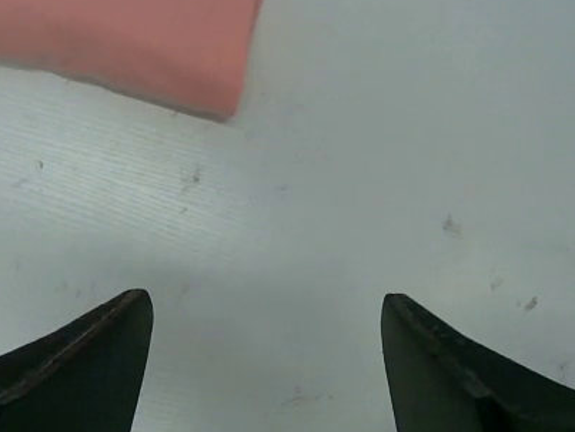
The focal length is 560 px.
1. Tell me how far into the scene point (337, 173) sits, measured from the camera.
0.395 meters or so.
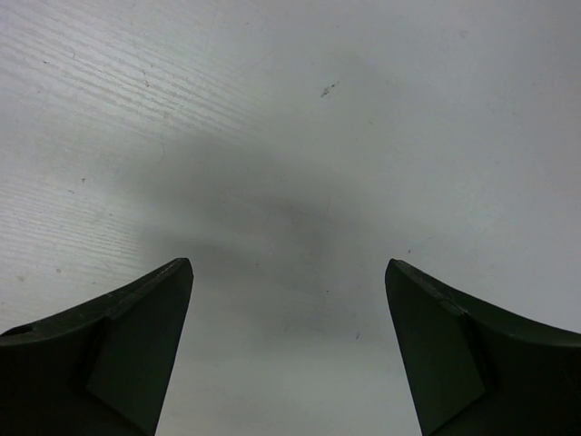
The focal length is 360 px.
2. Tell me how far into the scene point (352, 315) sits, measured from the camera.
0.240 meters or so.
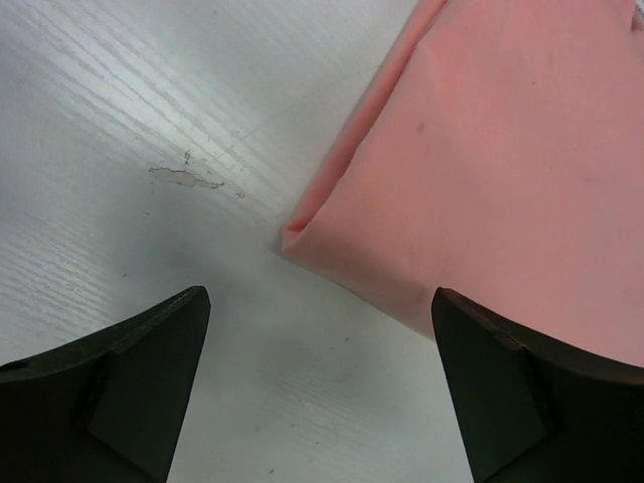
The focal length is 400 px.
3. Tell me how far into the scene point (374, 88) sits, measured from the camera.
0.176 meters or so.
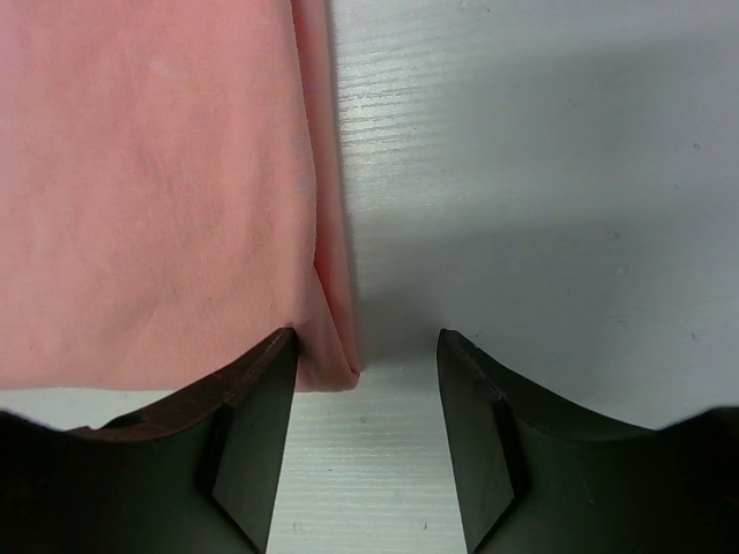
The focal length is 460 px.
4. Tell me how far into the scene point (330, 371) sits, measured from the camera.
0.154 meters or so.
